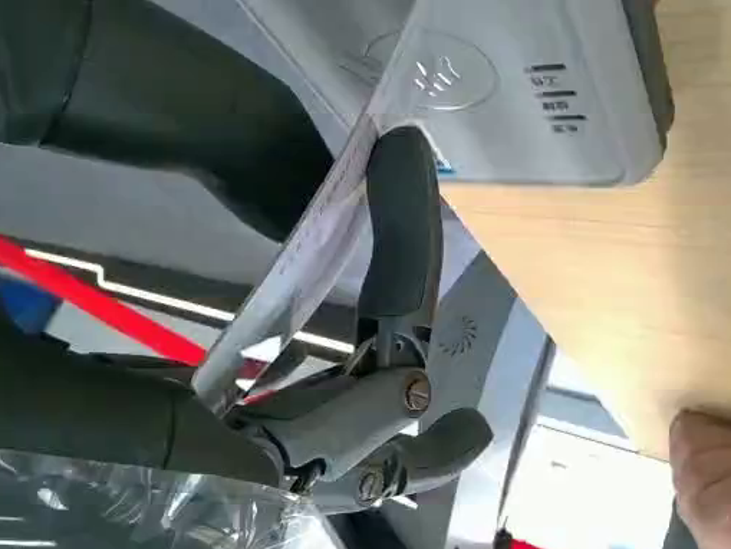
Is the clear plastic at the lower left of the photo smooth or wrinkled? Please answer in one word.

Wrinkled

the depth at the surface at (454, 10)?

The distance from the camera to the surface at (454, 10) comes out to 13.1cm.

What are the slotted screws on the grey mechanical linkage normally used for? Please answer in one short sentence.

They are normally used to fasten parts together.

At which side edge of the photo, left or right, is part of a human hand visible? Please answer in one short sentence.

Part of a human hand is visible at the right edge.

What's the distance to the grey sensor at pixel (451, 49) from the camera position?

In camera coordinates, the grey sensor at pixel (451, 49) has a depth of 14.2cm.

